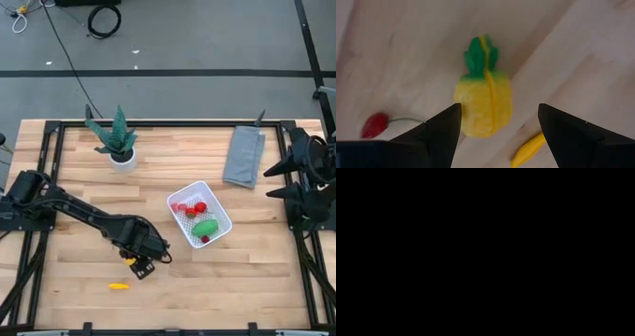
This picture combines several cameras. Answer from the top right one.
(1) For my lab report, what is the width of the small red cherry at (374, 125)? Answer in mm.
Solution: Around 19 millimetres across.
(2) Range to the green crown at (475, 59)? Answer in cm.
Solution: It's roughly 11.4 centimetres from the lens.
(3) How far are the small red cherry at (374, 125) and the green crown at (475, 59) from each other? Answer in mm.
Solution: ~119 millimetres
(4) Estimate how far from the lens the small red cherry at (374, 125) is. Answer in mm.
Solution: Looks like 144 millimetres.
